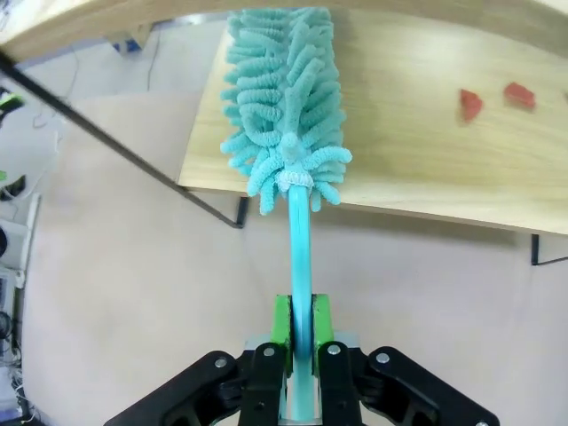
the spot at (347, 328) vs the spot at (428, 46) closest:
the spot at (428, 46)
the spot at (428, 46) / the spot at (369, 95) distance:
2.8 in
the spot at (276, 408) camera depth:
3.2 in
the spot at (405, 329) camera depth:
12.7 in
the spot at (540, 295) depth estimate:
10.9 in
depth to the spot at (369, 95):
8.8 in
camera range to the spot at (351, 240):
14.3 in
